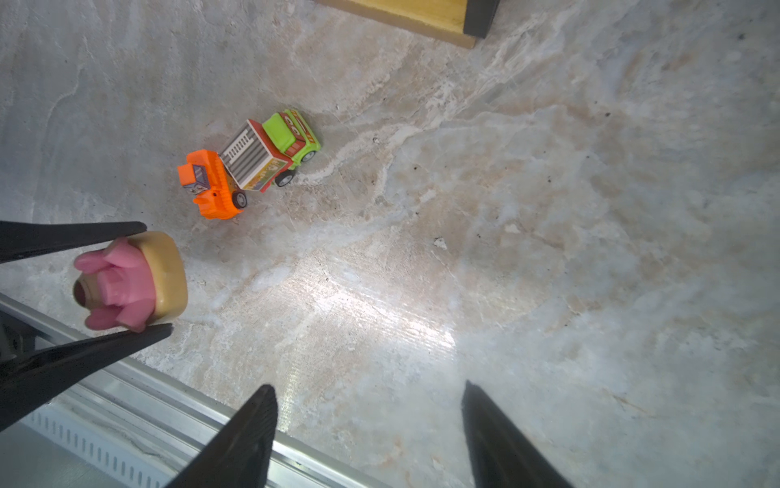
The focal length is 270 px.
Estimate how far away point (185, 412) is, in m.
0.253
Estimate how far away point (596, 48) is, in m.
0.143
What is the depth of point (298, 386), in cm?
21.9
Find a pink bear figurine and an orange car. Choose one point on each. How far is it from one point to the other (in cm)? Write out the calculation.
Pink bear figurine: at (115, 285), depth ≈ 13.6 cm
Orange car: at (220, 199), depth ≈ 19.0 cm
Gap in the image plane ≈ 5.4 cm
Depth gap = 19.0 − 13.6 = 5.4 cm
Straight-line distance = √(gap in the image plane² + depth gap²) = √(5.4² + 5.4²) = 7.6 cm
